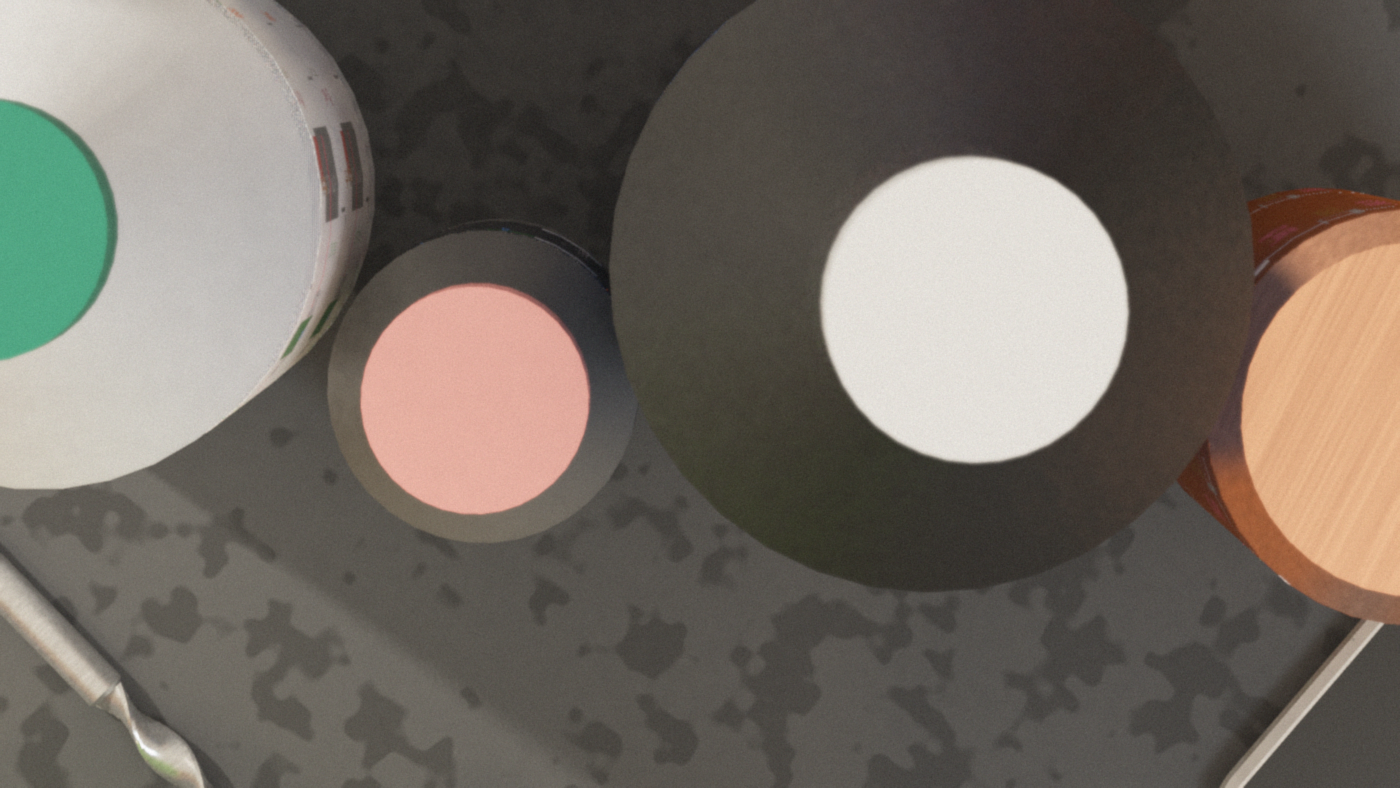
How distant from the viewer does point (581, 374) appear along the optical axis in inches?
31.79

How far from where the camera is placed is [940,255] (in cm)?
60.7

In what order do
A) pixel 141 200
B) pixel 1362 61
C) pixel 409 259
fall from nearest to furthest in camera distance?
pixel 141 200 → pixel 409 259 → pixel 1362 61

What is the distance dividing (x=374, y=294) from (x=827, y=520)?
0.142 meters

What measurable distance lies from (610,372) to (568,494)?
0.018m

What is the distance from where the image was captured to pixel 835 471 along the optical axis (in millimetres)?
692

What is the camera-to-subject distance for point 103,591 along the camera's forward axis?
911mm

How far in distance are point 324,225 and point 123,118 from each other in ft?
0.210

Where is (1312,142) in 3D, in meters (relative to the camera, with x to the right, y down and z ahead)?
(0.091, -0.037, 0.907)

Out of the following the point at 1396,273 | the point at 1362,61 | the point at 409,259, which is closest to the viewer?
the point at 1396,273

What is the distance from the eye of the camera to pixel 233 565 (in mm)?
910

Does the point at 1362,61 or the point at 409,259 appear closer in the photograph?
the point at 409,259

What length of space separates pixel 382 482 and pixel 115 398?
0.321 feet

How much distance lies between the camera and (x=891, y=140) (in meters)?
0.673

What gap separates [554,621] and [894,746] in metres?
0.054

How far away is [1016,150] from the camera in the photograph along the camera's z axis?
2.204ft

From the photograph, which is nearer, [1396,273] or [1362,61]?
[1396,273]

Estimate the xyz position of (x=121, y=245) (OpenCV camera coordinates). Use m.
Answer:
(-0.068, -0.017, 0.717)

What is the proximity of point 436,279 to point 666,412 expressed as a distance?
115 millimetres

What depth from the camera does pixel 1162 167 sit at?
69.9 centimetres

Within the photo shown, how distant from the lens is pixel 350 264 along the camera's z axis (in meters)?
0.867

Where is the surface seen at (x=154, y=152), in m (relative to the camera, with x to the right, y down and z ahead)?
(-0.065, -0.029, 0.727)
